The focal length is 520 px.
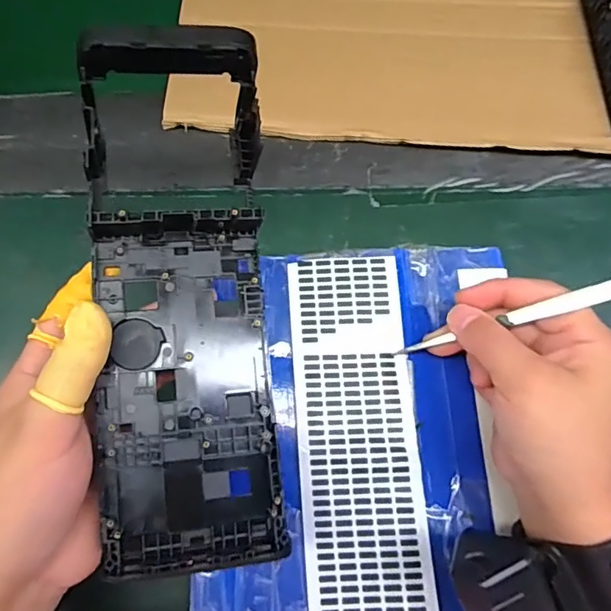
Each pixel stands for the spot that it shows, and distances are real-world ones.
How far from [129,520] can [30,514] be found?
41 millimetres

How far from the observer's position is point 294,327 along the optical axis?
305 millimetres

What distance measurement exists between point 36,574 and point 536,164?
14.11 inches

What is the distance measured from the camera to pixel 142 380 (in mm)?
215

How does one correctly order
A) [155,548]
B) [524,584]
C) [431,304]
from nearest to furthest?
[155,548], [524,584], [431,304]

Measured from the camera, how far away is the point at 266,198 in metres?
0.33

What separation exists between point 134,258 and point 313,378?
0.13m

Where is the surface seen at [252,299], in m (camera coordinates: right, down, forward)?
(-0.024, -0.003, 0.232)

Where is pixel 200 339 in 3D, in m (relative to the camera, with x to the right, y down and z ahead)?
(-0.047, 0.015, 0.225)

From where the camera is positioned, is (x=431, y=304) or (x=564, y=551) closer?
(x=564, y=551)

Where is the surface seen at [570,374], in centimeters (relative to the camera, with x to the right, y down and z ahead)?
(11.5, 3.0, 24.5)

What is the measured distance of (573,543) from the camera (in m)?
0.24

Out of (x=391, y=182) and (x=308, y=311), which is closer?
(x=308, y=311)

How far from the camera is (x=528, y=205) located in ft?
1.16

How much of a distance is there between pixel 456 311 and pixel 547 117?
0.548 feet

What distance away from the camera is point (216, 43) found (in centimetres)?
20.8

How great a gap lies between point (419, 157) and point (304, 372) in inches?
6.44

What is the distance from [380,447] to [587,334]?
116 mm

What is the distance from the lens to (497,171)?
35.3 centimetres

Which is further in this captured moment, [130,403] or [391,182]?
[391,182]

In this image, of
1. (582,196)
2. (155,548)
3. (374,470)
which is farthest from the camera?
(582,196)

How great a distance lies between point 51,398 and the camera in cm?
18.0

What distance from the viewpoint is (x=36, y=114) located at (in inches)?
12.80
